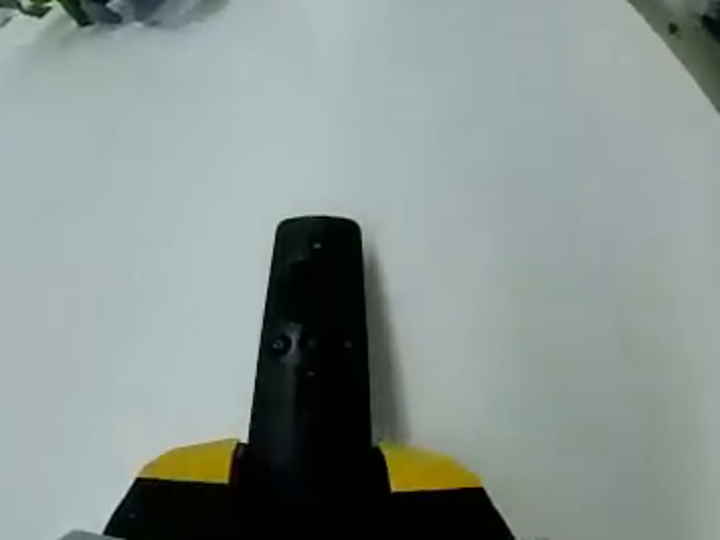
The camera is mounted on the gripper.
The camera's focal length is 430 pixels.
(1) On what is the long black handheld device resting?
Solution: The long black device is on a smooth white surface.
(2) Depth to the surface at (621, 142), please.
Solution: 22.6 cm
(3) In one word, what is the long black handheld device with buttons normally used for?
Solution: Controlling
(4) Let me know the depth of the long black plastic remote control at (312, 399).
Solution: 11.6 cm
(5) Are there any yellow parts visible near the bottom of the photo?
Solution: Yes, there are.
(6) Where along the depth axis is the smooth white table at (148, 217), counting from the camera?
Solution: 22.4 cm
